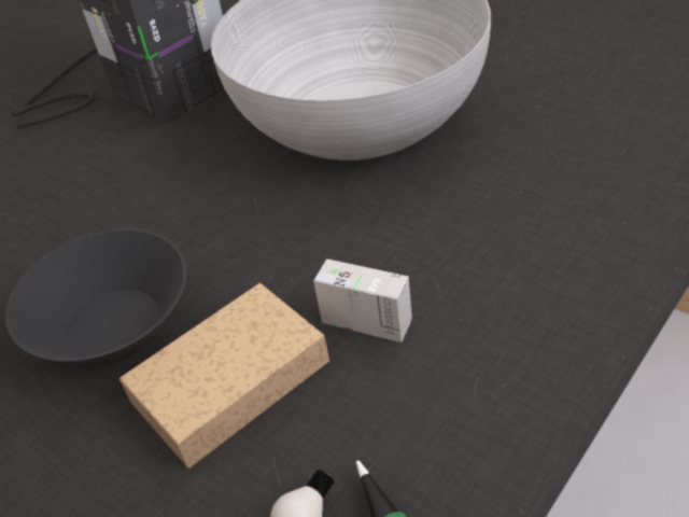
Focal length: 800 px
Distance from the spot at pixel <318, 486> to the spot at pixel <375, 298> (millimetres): 118
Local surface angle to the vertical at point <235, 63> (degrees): 20
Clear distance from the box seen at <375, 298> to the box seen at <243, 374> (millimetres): 17
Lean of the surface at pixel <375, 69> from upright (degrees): 51
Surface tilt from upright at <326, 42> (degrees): 37
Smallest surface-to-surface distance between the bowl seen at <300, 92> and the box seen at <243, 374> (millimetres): 121
